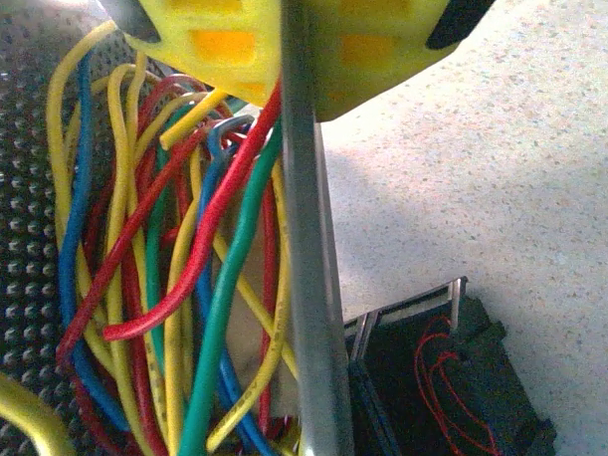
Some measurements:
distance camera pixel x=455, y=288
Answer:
Around 13.7 in.
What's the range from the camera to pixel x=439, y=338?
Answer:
15.8 in from the camera.
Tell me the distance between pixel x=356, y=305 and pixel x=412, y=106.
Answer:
Somewhere around 9.5 in.
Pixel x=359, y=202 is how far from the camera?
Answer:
Roughly 18.1 in.
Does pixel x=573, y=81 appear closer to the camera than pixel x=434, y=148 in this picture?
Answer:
Yes.
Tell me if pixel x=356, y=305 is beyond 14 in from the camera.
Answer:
Yes.
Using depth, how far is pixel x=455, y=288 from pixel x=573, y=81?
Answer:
7.4 in
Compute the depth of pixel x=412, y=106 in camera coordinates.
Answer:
Around 15.6 in.
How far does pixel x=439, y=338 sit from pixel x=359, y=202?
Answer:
It's about 6.8 in.
